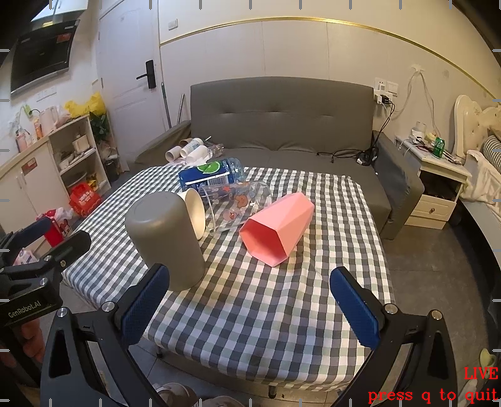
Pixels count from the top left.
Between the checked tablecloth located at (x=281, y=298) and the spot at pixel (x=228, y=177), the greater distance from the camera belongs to the spot at pixel (x=228, y=177).
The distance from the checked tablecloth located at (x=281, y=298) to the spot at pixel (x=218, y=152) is 97.0 cm.
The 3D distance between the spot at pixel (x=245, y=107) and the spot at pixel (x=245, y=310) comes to 113.5 cm.
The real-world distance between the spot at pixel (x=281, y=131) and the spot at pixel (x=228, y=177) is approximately 87.6 cm.
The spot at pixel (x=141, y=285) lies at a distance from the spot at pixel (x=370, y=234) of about 30.2 cm.
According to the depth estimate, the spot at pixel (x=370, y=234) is 26.0 cm from the camera.
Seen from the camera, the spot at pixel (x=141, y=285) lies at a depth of 7.5 cm.
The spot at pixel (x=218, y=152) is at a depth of 104.2 cm.
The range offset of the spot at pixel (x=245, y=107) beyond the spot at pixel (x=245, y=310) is 86.8 cm.
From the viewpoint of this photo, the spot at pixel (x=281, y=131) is 105.7 cm away.
